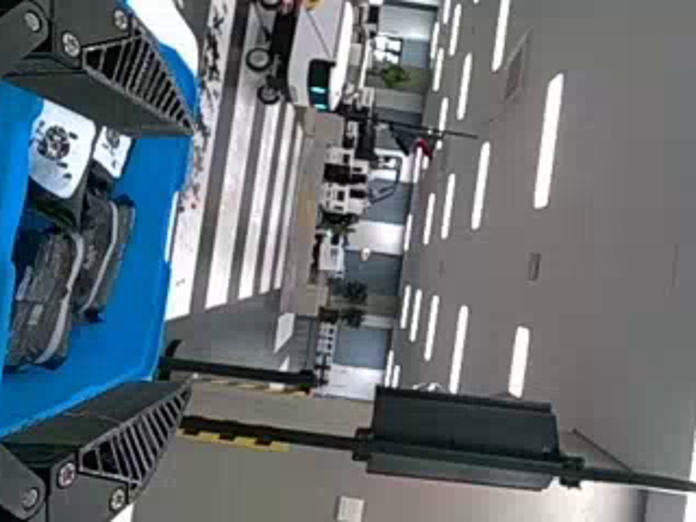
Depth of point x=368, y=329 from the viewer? 1159.5 cm
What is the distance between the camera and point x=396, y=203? 1152.7 cm
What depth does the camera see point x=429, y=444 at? 173.0 cm
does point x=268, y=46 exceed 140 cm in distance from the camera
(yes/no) yes
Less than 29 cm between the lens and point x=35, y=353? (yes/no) no
